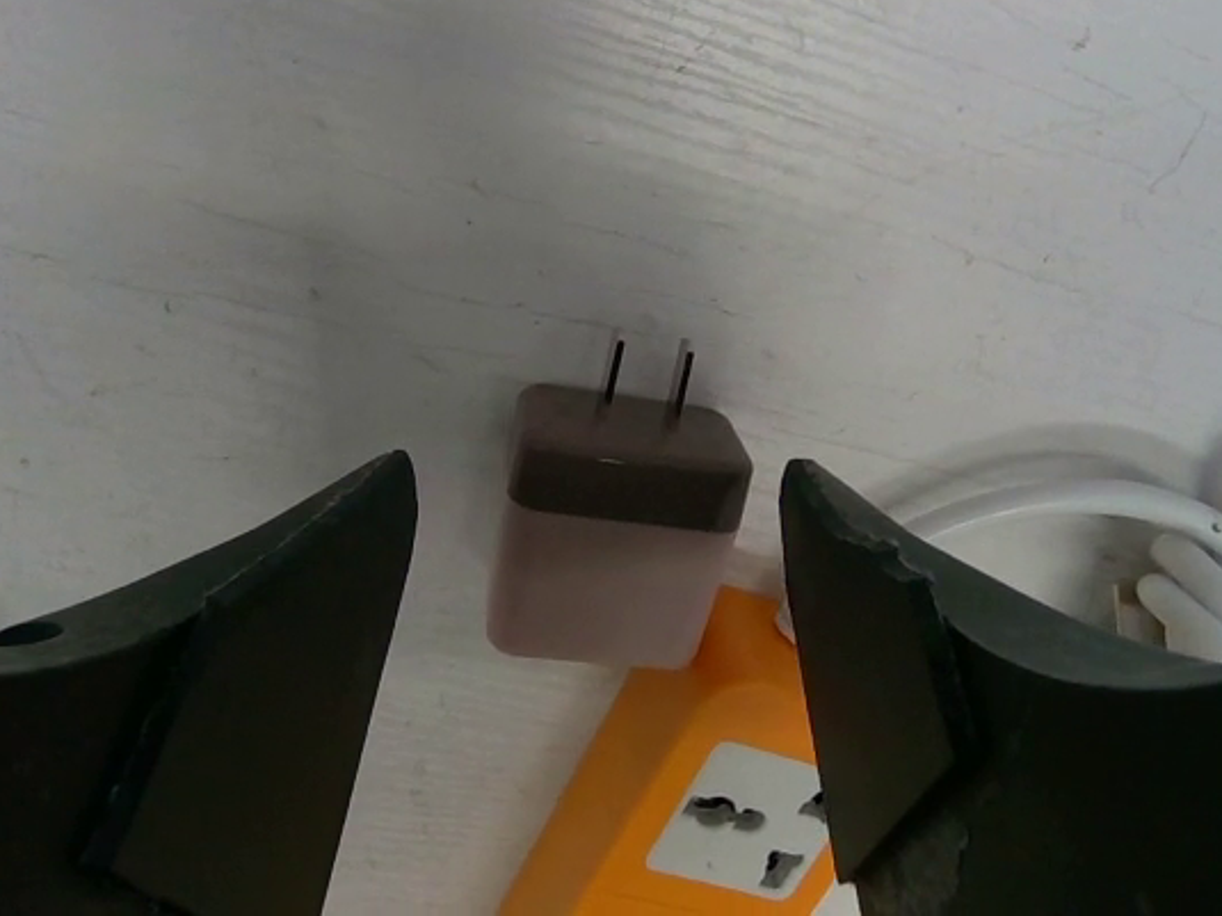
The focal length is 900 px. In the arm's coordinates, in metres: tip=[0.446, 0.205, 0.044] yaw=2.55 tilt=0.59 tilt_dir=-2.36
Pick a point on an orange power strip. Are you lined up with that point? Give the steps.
Orange power strip: pixel (690, 800)
Spot straight below the gripper: (595, 480)
Gap right in the picture ~ 0.018 m
Gap up in the picture ~ -0.068 m
Picture right, in the arm's axes = (cos(yaw), sin(yaw)) = (cos(2.55), sin(2.55)) = (-0.830, 0.558)
Picture up, in the arm's axes = (-sin(yaw), cos(yaw)) = (-0.558, -0.830)
Move = gap right * picture right + gap up * picture up = 0.018 * (-0.830, 0.558) + (-0.068) * (-0.558, -0.830) = (0.023, 0.066) m
New position = tip + move = (0.446, 0.205) + (0.023, 0.066) = (0.469, 0.271) m
Distance to move = sqrt(0.023**2 + 0.066**2) = 0.070 m
Lined up (within 0.02 m)? 0.070 >= 0.02, so no
